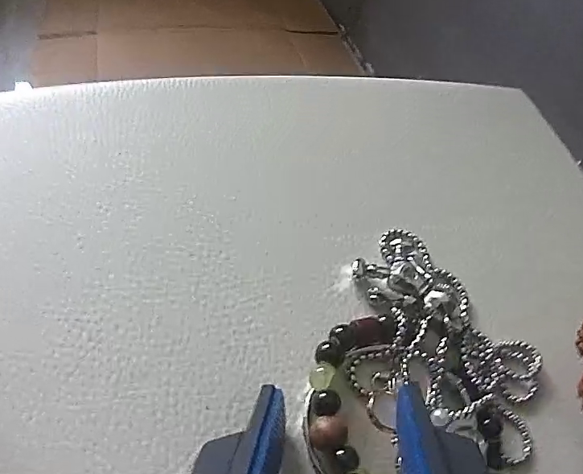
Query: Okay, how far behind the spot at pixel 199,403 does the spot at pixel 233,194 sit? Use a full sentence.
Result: Measured from the camera, the spot at pixel 233,194 sits behind the spot at pixel 199,403 by 0.042 m.
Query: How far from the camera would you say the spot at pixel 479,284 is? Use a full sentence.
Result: In camera coordinates, the spot at pixel 479,284 has a depth of 0.164 m.
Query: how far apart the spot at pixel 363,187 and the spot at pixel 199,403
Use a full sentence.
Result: The Euclidean distance from the spot at pixel 363,187 to the spot at pixel 199,403 measures 0.096 m.
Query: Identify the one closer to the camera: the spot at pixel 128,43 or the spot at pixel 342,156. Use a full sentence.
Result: In the comparison between the spot at pixel 128,43 and the spot at pixel 342,156, the closer to the camera is the spot at pixel 342,156.
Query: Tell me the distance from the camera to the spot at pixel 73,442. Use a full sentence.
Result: The distance from the camera to the spot at pixel 73,442 is 0.104 m.
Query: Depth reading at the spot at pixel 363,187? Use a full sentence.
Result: The distance between the lens and the spot at pixel 363,187 is 0.176 m.
